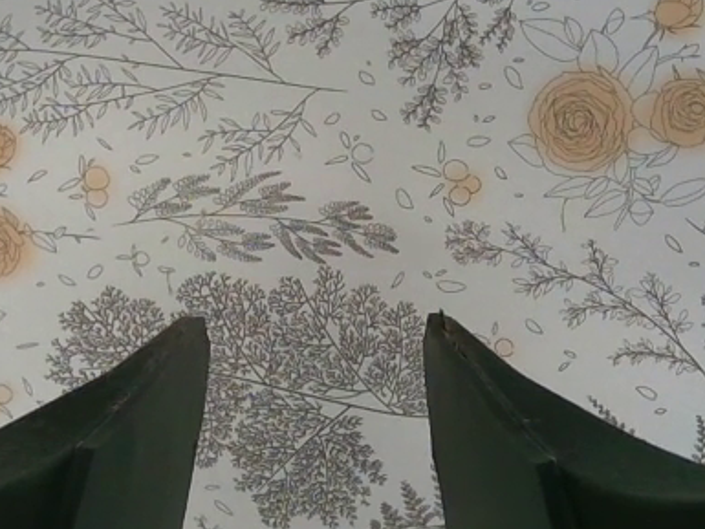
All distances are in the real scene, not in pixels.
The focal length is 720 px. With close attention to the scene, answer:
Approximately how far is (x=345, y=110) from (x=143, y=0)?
0.09 m

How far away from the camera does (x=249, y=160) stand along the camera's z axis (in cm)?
28.1

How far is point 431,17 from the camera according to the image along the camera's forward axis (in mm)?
275

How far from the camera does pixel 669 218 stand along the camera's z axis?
0.924 ft

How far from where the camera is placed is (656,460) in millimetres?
78

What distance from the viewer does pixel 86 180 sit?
0.924 feet

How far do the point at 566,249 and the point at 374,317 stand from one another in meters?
0.08

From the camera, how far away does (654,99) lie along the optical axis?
0.28 meters

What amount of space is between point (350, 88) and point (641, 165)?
0.381ft

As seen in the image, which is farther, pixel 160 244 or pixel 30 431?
pixel 160 244

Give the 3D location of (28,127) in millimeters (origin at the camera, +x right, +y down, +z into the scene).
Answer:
(-130, -55, 280)

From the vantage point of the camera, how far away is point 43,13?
275mm

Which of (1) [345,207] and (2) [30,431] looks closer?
(2) [30,431]

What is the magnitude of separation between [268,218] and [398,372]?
8.0 centimetres

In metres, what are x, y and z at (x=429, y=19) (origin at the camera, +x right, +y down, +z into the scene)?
(0.029, -0.094, 0.275)

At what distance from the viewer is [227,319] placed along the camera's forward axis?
0.940 feet

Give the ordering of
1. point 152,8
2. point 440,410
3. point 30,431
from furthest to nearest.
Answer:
point 152,8, point 440,410, point 30,431

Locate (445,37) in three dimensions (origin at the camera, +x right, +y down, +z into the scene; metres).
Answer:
(0.036, -0.087, 0.276)

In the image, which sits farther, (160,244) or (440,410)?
(160,244)

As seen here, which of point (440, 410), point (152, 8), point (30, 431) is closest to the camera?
point (30, 431)

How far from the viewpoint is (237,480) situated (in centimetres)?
29.3

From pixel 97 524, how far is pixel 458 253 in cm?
22.0

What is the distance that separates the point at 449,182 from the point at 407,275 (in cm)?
4.0
